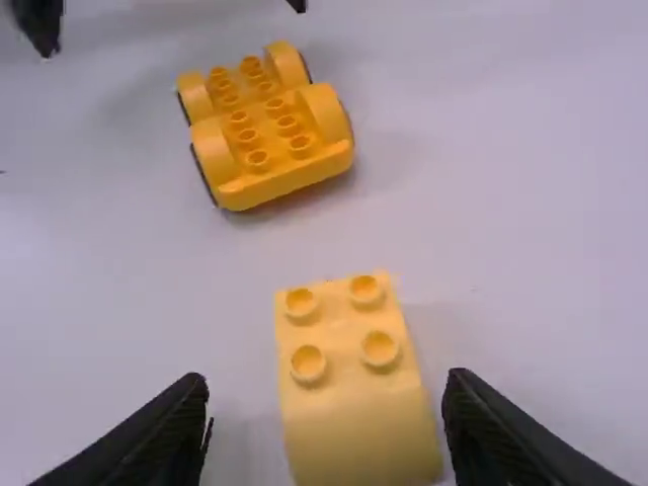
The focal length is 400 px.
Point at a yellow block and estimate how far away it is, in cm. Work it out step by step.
Position in the image: (228, 88)
Endpoints: (181, 100), (301, 60)
Size in pixels = √((301 - 181)² + (100 - 60)²) = 126 px
Actual size ≈ 5.3 cm
Depth = focal length · actual size / size in pixels = 400 · 5.3 / 126 = 16.8 cm
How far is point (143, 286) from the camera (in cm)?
14.4
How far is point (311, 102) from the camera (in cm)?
14.4
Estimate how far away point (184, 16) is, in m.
0.333
